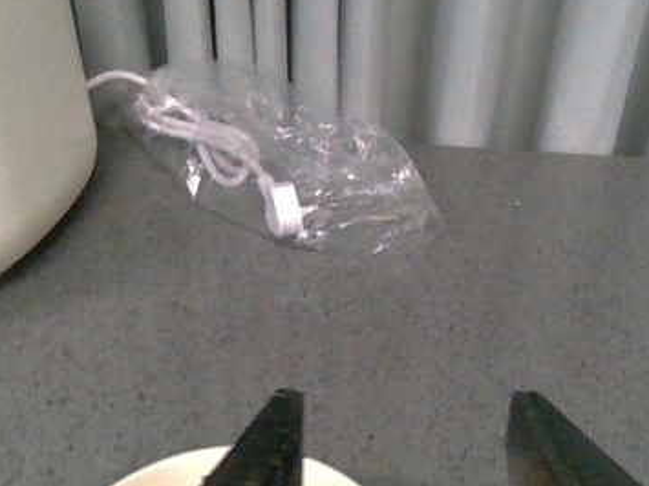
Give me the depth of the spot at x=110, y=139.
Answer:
Approx. 586 millimetres.
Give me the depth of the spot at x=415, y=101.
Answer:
Approx. 603 millimetres.
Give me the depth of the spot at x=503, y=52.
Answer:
Approx. 566 millimetres.
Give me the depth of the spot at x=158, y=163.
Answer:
Approx. 553 millimetres.
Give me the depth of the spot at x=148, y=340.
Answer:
Approx. 378 millimetres.
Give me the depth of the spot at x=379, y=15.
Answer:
Approx. 539 millimetres.
